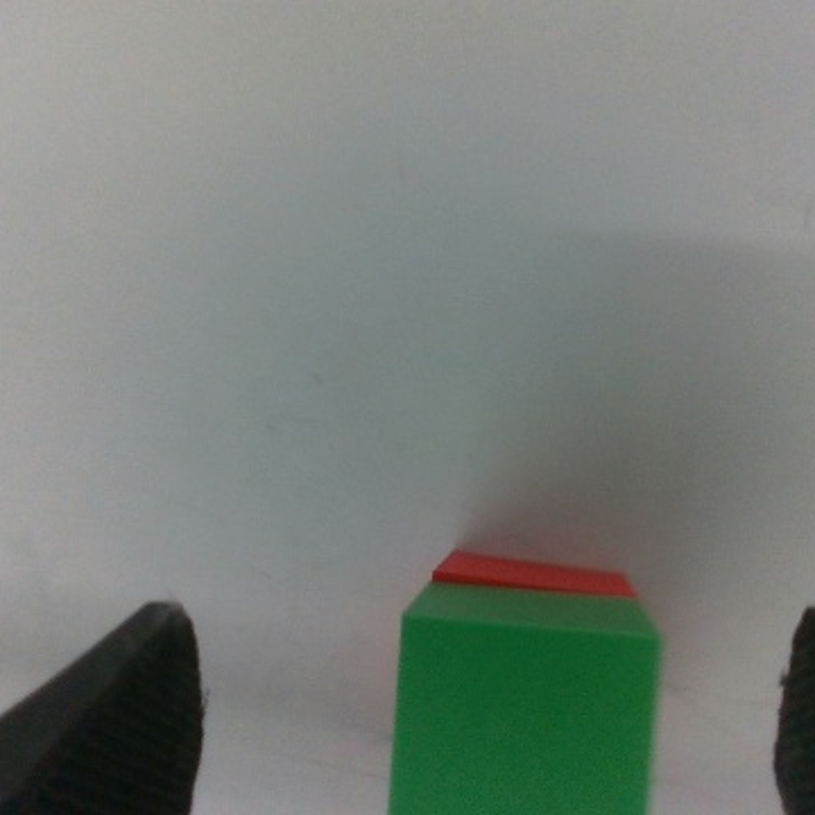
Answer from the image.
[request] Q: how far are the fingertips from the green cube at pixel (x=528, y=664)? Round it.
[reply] 3 inches, roughly.
